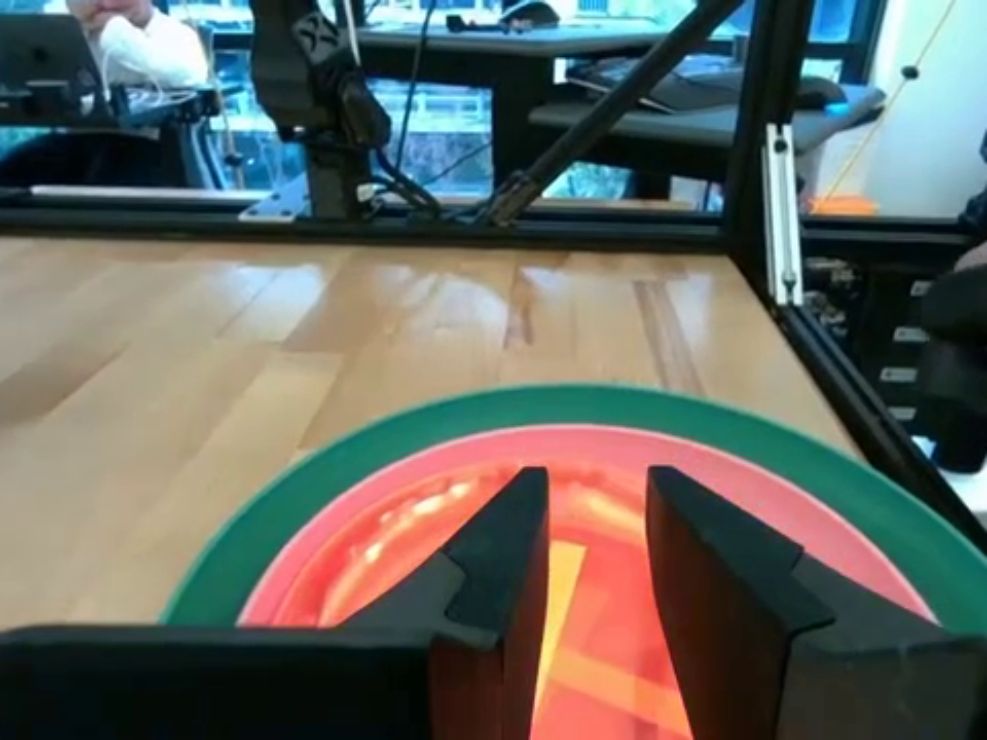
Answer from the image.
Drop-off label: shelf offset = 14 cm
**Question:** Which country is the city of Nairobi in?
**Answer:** Nairobi is in Kenya.

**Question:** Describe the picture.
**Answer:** A black gripper reaches over a pink plate on a green one on a wooden table, with desks and a person by windows behind.

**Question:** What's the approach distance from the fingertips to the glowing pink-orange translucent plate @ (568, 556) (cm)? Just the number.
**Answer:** 10.2

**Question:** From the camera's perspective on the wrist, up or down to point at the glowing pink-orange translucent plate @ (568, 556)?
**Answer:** down

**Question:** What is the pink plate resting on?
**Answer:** The pink plate is resting on a larger green plate.

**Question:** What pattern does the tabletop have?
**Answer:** Wood grain in planks

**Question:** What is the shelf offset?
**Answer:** The shelf offset is 14 cm.

